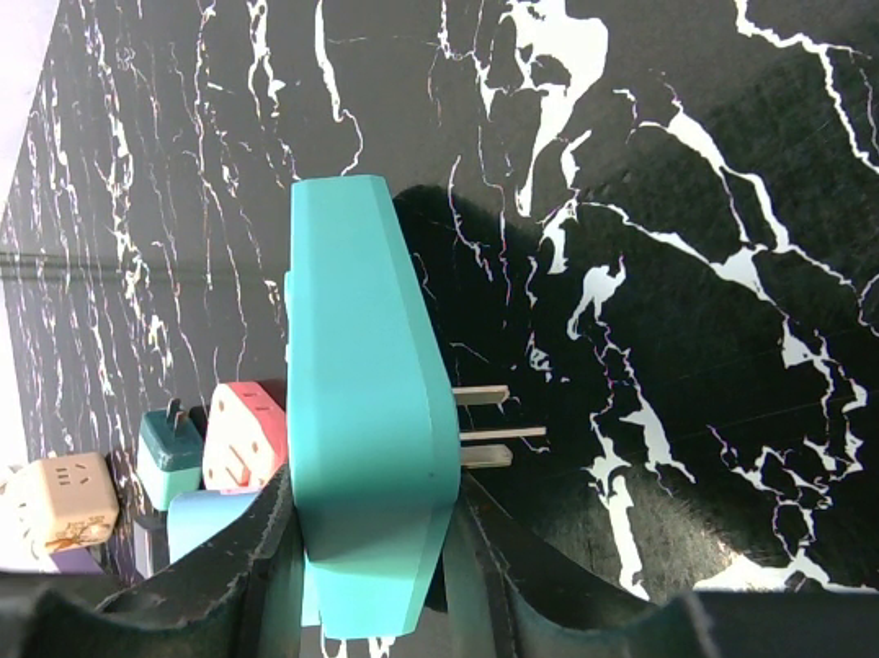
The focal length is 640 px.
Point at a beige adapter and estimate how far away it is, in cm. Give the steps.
Pixel: (64, 502)
Opposite edges: (48, 457), (76, 546)
Size in pixels = sqrt((76 - 48)^2 + (546 - 457)^2) = 93 px
True size: about 7.5 cm
Distance = focal length * true size / size in pixels = 640 * 7.5 / 93 = 51.6 cm
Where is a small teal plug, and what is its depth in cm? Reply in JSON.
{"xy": [170, 440], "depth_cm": 35.3}
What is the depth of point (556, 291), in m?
0.171
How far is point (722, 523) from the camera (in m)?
0.142
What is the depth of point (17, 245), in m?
0.756
